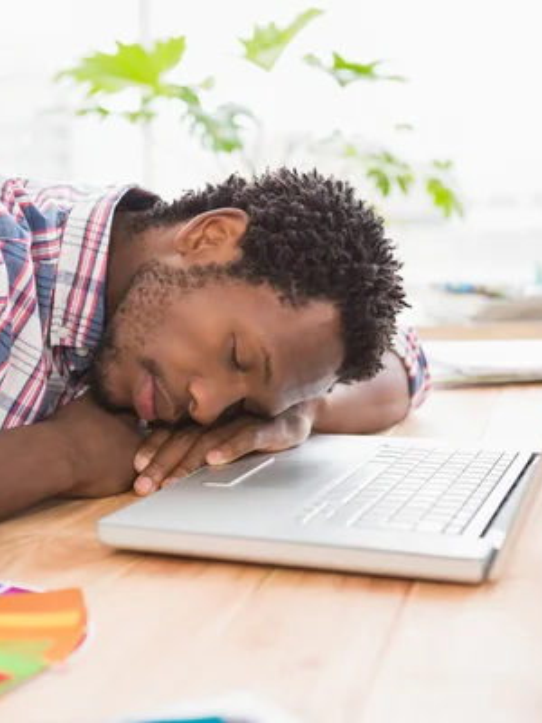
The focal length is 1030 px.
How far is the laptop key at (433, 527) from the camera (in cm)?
72.2
